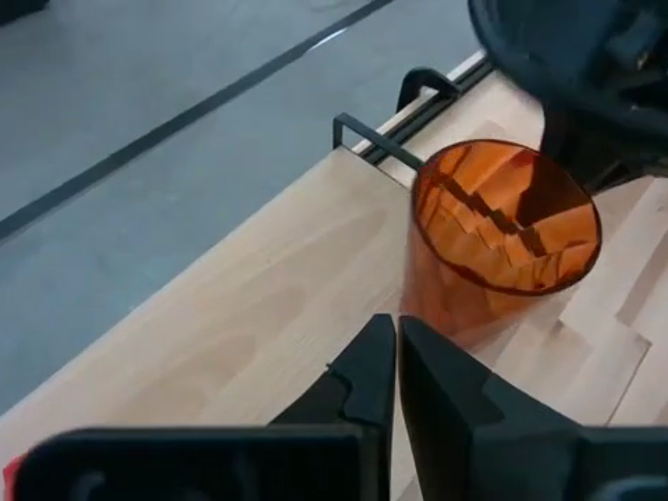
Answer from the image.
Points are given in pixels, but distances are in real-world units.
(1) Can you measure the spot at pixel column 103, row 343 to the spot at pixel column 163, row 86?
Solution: Close to 1.91 m.
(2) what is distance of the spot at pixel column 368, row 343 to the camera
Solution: Approximately 0.09 m.
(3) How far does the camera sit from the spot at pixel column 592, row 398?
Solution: The camera is 0.42 m from the spot at pixel column 592, row 398.
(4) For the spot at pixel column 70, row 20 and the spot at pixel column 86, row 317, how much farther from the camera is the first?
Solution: I'd say 0.84 m.
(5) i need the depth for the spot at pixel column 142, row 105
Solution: That's 1.88 m.
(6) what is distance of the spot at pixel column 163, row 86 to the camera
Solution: It's 1.94 m away.
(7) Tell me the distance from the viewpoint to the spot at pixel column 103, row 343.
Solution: I'd estimate 0.28 m.
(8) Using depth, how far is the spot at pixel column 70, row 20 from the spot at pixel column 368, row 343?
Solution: Straight line: 2.68 m.
